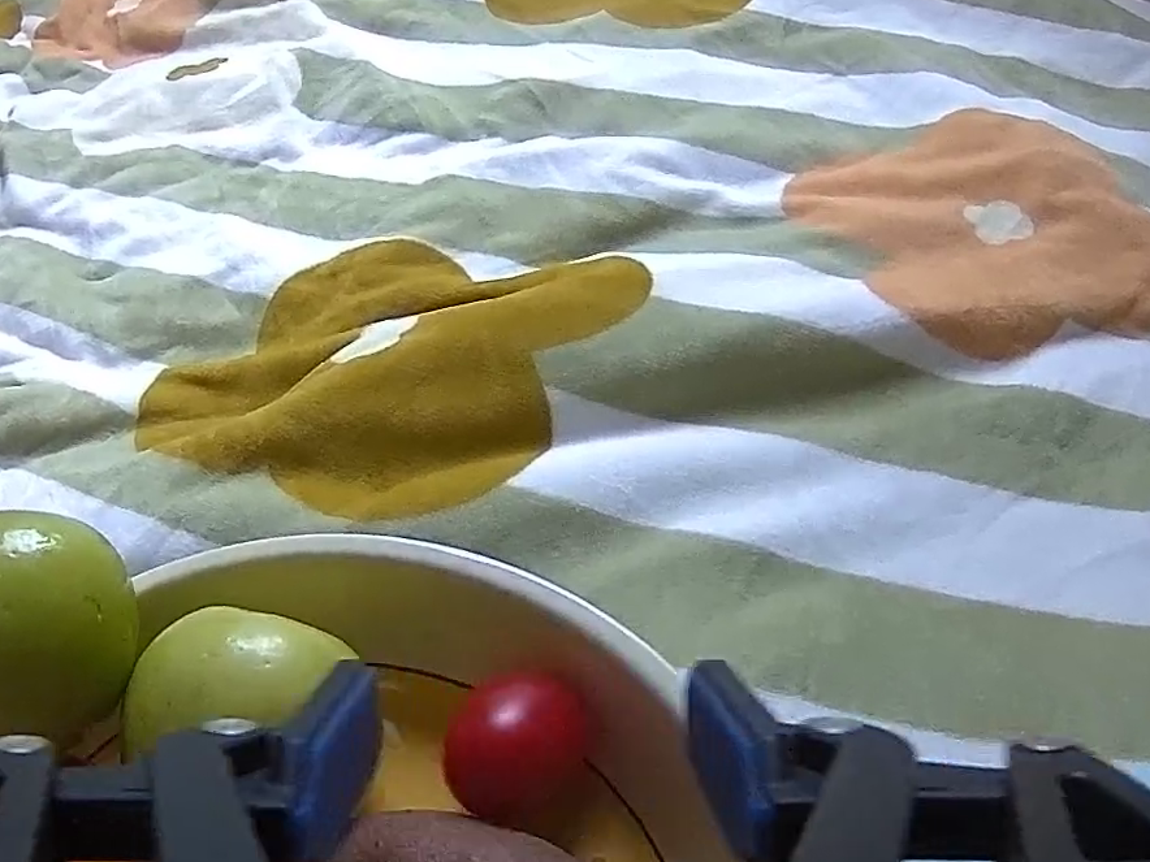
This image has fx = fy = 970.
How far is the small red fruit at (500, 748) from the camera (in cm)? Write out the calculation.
Actual span ~ 3.0 cm
Edges: (442, 748), (587, 748)
Span in the image = 587 - 442 = 145 px
Distance = focal length * actual span / span in the image = 970 * 3.0 / 145 = 20.1 cm
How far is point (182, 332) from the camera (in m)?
0.631
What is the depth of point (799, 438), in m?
0.497
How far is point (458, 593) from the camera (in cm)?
21.0
